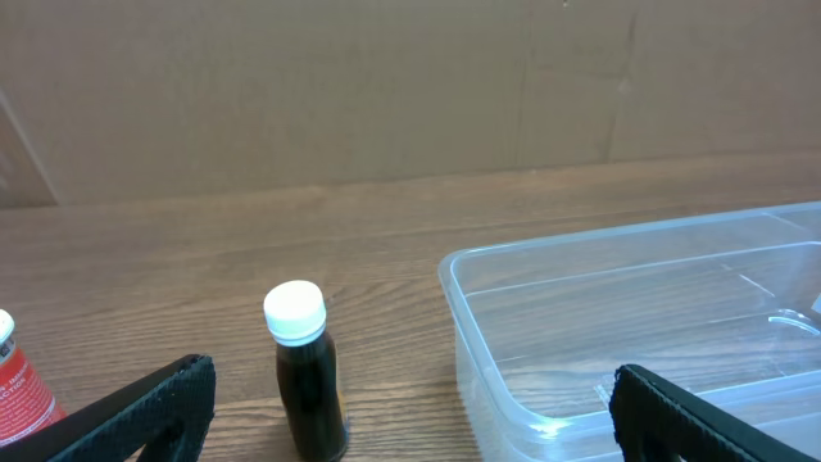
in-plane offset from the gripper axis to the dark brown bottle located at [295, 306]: left by 5.8 cm / down by 5.2 cm
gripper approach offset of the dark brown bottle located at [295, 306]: 9.9 cm
